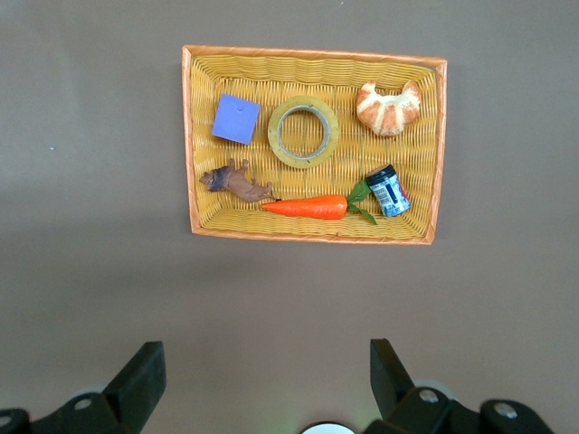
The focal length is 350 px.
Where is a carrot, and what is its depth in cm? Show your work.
Pixel: (330, 207)
Endpoints: (262, 207), (347, 207)
Span in pixels = 347 - 262 = 85 px
True span ≈ 14.3 cm
Depth = focal length * true span / span in pixels = 350 * 14.3 / 85 = 58.9 cm
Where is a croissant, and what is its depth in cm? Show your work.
Pixel: (384, 113)
Endpoints: (356, 108), (419, 108)
Span in pixels = 419 - 356 = 63 px
True span ≈ 9.5 cm
Depth = focal length * true span / span in pixels = 350 * 9.5 / 63 = 52.8 cm
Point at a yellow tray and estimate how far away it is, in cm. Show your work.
Pixel: (264, 76)
Endpoints: (186, 141), (443, 151)
Span in pixels = sqrt((443 - 186)^2 + (151 - 141)^2) = 257 px
True span ≈ 39.5 cm
Depth = focal length * true span / span in pixels = 350 * 39.5 / 257 = 53.8 cm
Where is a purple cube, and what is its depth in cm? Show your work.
Pixel: (236, 117)
Endpoints: (230, 139), (241, 100)
Span in pixels = sqrt((241 - 230)^2 + (139 - 100)^2) = 41 px
True span ≈ 6.0 cm
Depth = focal length * true span / span in pixels = 350 * 6.0 / 41 = 51.2 cm
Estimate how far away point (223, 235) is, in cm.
56.1
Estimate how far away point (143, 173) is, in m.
0.60
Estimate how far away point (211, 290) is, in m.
0.64
